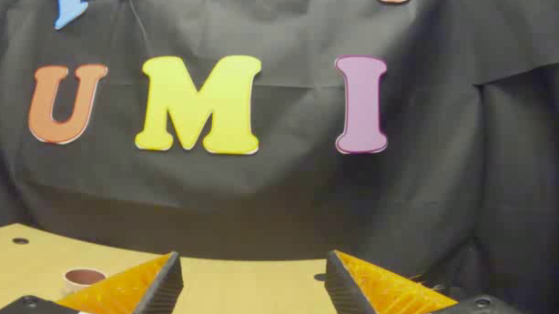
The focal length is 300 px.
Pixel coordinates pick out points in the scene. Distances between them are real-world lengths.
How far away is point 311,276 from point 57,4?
1.50m

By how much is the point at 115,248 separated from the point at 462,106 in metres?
1.15

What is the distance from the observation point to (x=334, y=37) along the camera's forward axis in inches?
32.08

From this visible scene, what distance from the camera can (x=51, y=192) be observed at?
0.73 metres

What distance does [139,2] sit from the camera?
2.675 ft

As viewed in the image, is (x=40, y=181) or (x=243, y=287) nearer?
(x=243, y=287)

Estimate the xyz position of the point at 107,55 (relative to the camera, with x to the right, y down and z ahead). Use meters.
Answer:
(-0.577, -0.375, 0.802)

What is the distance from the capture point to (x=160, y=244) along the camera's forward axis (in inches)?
30.59

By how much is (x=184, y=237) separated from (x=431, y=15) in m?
1.11

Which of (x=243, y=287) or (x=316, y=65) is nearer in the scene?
(x=243, y=287)

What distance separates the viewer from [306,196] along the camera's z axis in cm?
78.5

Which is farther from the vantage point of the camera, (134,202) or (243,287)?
(134,202)

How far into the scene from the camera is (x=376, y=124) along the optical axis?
758 mm

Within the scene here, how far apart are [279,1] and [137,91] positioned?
0.57 m

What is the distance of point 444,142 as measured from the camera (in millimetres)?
753

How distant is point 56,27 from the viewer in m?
0.80

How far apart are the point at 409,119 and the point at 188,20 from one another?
30.66 inches

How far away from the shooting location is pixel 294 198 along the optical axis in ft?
2.57

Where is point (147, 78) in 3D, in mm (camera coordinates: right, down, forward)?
(-404, -267, 800)

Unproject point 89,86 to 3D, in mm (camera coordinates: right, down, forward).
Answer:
(-624, -251, 785)

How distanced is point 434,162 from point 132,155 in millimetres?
875
